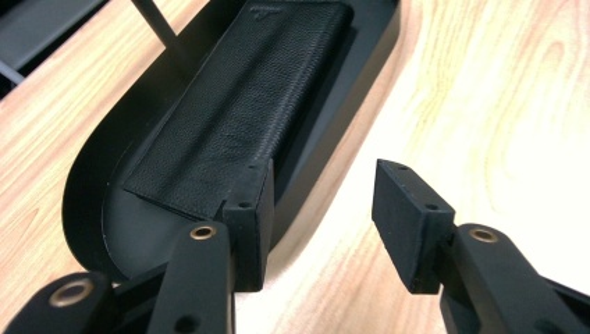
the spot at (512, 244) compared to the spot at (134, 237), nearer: the spot at (512, 244)
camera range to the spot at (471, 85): 18.6cm
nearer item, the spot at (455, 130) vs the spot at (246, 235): the spot at (246, 235)
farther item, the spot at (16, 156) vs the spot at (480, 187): the spot at (16, 156)
